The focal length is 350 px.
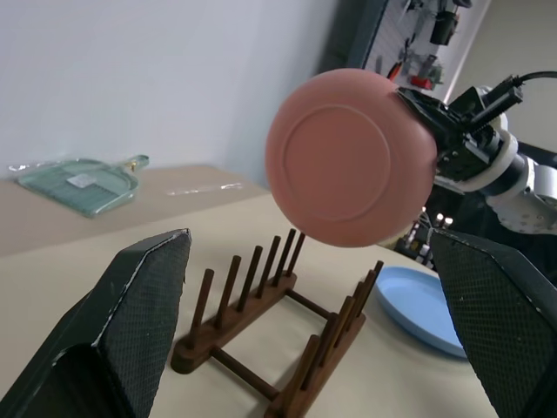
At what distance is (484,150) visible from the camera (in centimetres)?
30.7

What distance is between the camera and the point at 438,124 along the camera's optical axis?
12.13 inches

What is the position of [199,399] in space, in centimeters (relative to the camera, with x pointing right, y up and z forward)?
(-6.2, -14.8, 26.7)

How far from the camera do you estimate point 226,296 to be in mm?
313

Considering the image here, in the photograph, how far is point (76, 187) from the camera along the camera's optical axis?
51.3cm

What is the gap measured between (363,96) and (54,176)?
472 mm

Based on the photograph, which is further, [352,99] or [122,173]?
[122,173]

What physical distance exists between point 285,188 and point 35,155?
41.9 centimetres

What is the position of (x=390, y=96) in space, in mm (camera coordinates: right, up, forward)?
(103, 106, 317)

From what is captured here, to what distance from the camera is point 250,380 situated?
28.3 centimetres

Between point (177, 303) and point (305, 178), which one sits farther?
point (305, 178)

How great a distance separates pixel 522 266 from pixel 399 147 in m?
0.258

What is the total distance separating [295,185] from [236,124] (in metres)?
0.612

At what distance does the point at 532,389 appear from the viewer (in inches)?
2.47

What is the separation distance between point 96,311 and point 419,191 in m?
0.309

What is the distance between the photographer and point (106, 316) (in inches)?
2.38

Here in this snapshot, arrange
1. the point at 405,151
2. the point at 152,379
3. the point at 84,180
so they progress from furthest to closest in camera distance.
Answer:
the point at 84,180 → the point at 405,151 → the point at 152,379

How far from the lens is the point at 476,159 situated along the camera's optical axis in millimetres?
308

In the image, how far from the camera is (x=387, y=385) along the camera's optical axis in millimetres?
345

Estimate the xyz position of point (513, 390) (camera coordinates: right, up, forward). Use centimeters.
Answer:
(4.6, -3.5, 6.7)

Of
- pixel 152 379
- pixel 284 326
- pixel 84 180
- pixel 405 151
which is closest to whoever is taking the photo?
pixel 152 379

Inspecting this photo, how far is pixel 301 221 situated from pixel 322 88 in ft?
0.462

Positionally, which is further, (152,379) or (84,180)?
(84,180)
